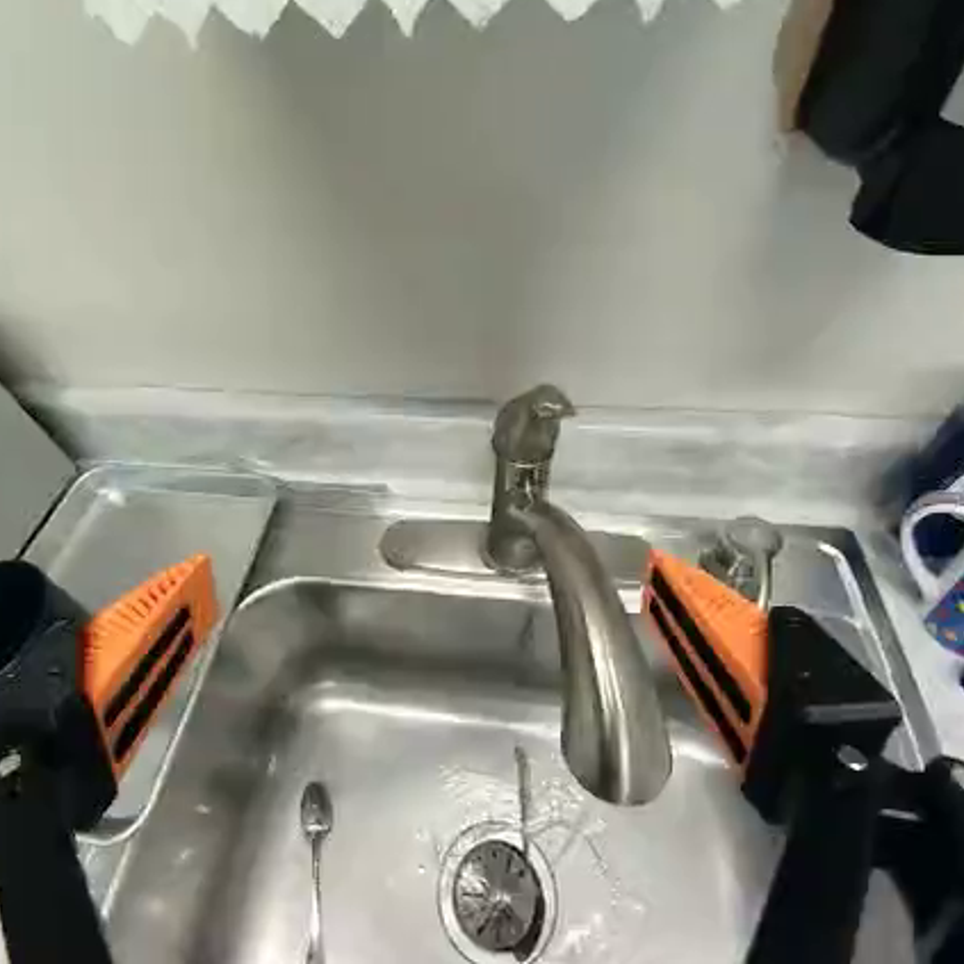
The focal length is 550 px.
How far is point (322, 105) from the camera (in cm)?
34.9
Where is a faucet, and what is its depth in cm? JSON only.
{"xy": [598, 659], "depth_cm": 26.4}
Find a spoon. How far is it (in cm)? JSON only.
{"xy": [315, 832], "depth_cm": 55.6}
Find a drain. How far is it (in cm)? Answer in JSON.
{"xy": [495, 899], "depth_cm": 52.0}
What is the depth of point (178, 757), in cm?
42.1
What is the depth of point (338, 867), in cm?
54.3
